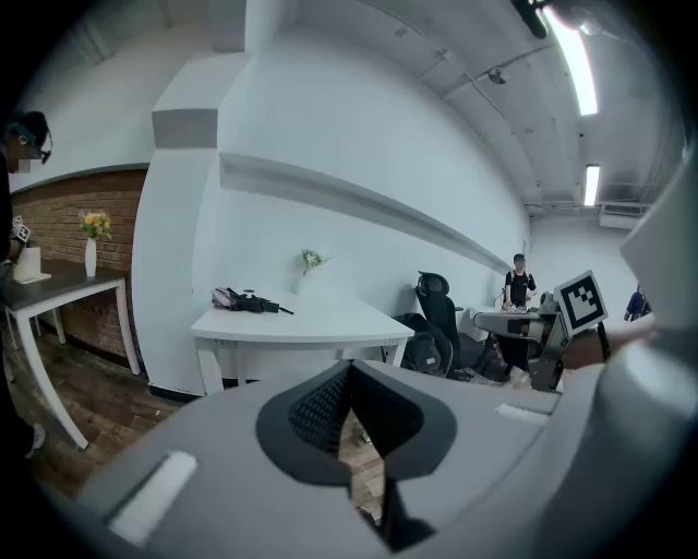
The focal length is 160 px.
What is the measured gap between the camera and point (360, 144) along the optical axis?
87.7cm

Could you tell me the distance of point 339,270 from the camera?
1097mm

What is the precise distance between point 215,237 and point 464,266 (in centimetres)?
228.6

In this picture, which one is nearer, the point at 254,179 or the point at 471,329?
the point at 254,179

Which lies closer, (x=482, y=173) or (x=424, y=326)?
(x=424, y=326)

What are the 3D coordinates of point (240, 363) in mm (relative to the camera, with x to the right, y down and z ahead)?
(-707, 552, 896)

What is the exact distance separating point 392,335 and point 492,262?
2497 millimetres

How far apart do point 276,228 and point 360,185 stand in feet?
1.858

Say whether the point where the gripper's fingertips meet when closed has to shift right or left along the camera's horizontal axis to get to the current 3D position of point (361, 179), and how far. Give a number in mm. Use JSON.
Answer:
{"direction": "right", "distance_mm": 71}

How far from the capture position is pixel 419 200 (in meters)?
1.111

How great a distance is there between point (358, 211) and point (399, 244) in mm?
426

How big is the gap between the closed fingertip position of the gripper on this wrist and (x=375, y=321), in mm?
640

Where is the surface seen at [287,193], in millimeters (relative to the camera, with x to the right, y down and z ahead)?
(-370, -515, 899)

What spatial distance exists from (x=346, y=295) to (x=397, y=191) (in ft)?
2.629

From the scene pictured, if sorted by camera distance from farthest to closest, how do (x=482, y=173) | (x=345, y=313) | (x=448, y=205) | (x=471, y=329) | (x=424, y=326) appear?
1. (x=471, y=329)
2. (x=482, y=173)
3. (x=448, y=205)
4. (x=424, y=326)
5. (x=345, y=313)

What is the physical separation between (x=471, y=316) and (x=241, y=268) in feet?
8.274

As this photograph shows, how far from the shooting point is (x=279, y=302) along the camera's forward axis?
2.421 ft

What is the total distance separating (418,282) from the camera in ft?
3.932

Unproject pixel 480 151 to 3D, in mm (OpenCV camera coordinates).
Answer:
(1714, -1662, 1471)

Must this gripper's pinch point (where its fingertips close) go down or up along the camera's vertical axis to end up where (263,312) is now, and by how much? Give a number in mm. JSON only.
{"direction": "down", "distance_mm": 75}

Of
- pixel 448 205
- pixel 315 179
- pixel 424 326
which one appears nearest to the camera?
pixel 315 179

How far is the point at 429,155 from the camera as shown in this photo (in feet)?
3.646

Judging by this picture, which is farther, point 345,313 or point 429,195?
point 429,195

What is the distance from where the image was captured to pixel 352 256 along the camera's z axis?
1.121 metres

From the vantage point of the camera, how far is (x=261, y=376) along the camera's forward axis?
95.9 centimetres

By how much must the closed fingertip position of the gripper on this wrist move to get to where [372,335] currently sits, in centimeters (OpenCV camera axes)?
(7.8, 15.3, 46.5)

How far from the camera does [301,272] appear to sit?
1.000 m
